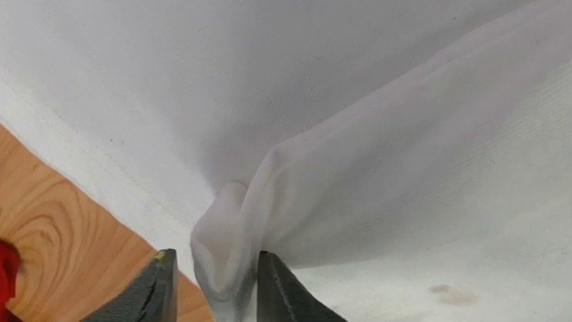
### distance the surface at (519, 133) and the surface at (512, 268)
1. 2.1 cm
2. 3.0 cm
3. 6.2 cm
4. 4.3 cm
4

### I need to know which of the surface at (512, 268) and the surface at (281, 15) is farther from the camera.
1. the surface at (281, 15)
2. the surface at (512, 268)
2

### Find the depth of the surface at (519, 29).
1. 6.6 cm
2. 10.3 cm
2

### Distance from camera to the surface at (180, 41): does it exceed 7 cm?
1. No
2. Yes
2

### Estimate the distance that separates the surface at (180, 41) and the surface at (347, 16).
1. 2.0 cm
2. 4.4 cm
2

### What is the true 3D distance from the surface at (225, 257) to the surface at (281, 15)?
1. 3.1 cm
2. 6.4 cm
3. 13.2 cm
2

